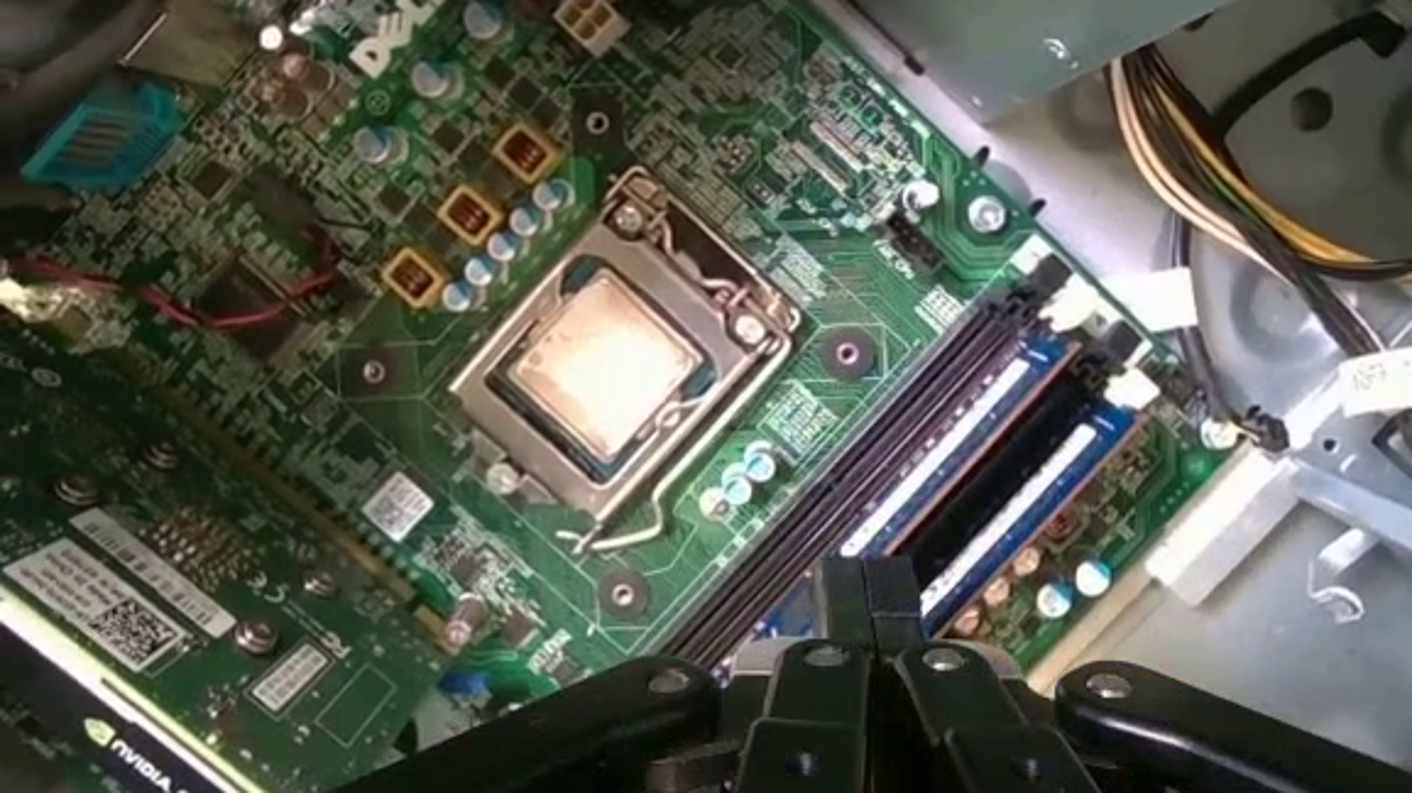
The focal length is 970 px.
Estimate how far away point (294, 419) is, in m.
0.217
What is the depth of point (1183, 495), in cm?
21.9
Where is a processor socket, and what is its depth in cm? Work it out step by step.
Location: (600, 385)
Endpoints: (526, 474), (726, 243)
Size in pixels = √((726 - 526)² + (474 - 243)²) = 306 px
True size ≈ 6.8 cm
Distance = focal length × true size / size in pixels = 970 × 6.8 / 306 = 21.6 cm
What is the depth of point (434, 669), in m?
0.201
